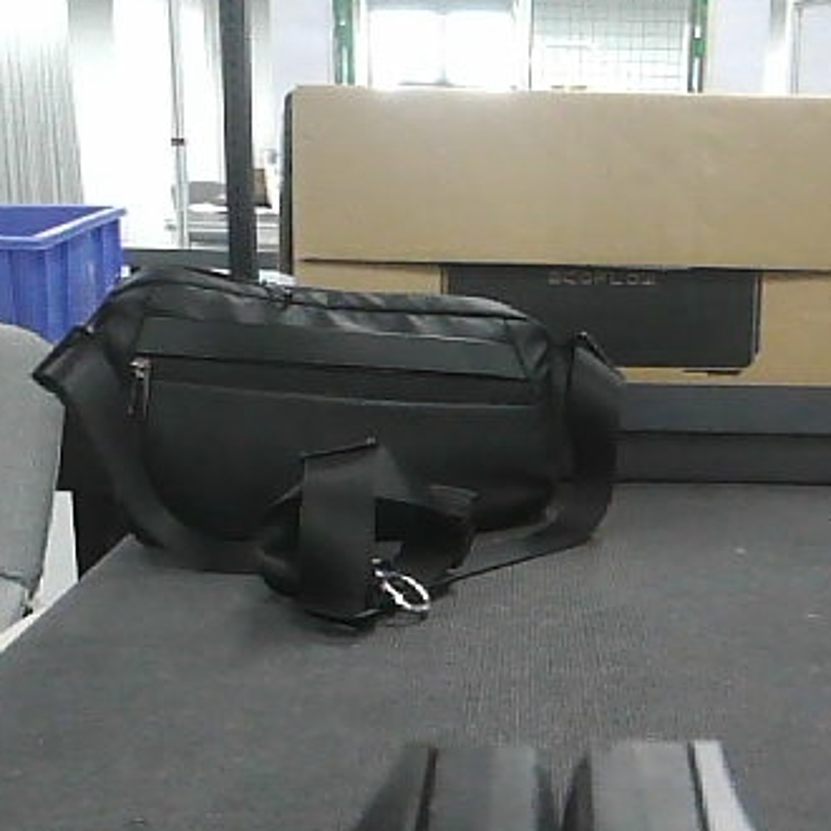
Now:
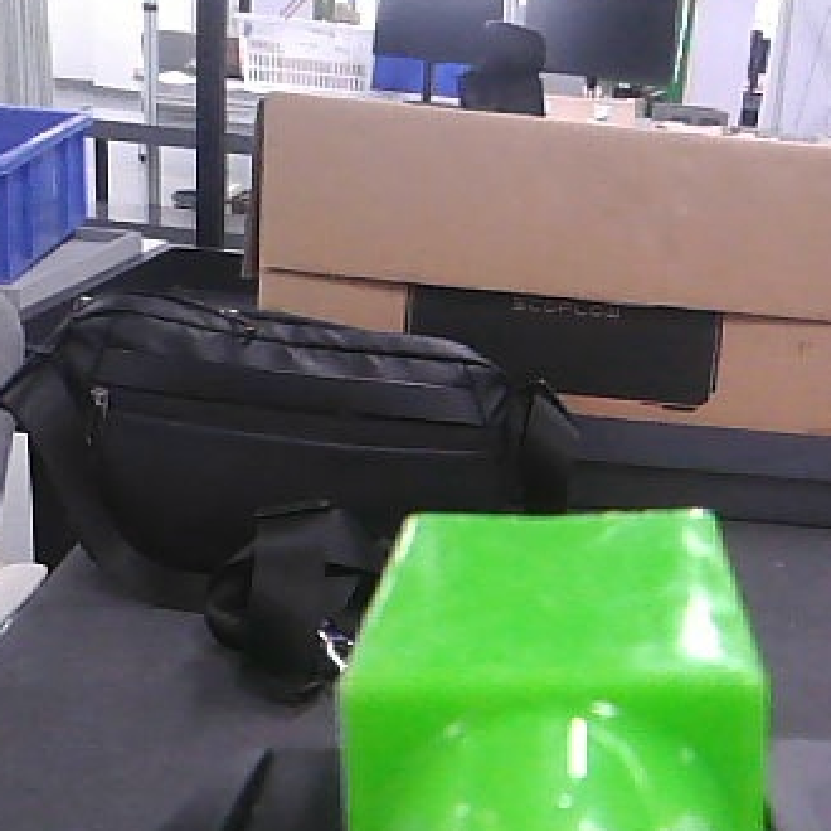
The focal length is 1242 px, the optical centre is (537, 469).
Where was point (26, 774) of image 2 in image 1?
[76, 696]
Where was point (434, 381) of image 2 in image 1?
[474, 336]
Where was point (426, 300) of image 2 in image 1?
[462, 279]
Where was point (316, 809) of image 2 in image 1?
on the gripper
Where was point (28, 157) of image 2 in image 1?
[66, 237]
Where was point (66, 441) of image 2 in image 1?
[109, 415]
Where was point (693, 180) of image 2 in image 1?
[719, 139]
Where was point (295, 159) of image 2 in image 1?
[324, 148]
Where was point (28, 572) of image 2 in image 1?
hidden
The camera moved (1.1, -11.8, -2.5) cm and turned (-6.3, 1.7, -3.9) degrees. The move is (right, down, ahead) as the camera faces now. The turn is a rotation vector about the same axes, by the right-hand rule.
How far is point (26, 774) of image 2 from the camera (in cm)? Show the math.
In image 1: (76, 696)
Lens distortion: small
Without the rotation = (76, 696) rotated by (6.3, -1.7, 3.9) degrees = (30, 526)
Shift in y = 526 - 774 = -248 px
Pixels from centre = 526 - 469 = 57 px
Depth = (focal length * move down - pixels from centre * move ahead) / shift = (1242 * (-11.8) - 57 * (-2.5)) / (-248) = (-14655.6 - (-142.5)) / (-248) = -14513.1 / (-248) = 58.5 cm
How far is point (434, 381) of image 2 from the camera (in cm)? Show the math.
In image 1: (474, 336)
Lens distortion: small
Without the rotation = (474, 336) rotated by (6.3, -1.7, 3.9) degrees = (450, 190)
Shift in y = 190 - 381 = -191 px
Pixels from centre = 190 - 469 = -279 px
Depth = (focal length * move down - pixels from centre * move ahead) / shift = (1242 * (-11.8) - (-279) * (-2.5)) / (-191) = (-14655.6 - 697.5) / (-191) = -15353.1 / (-191) = 80.4 cm
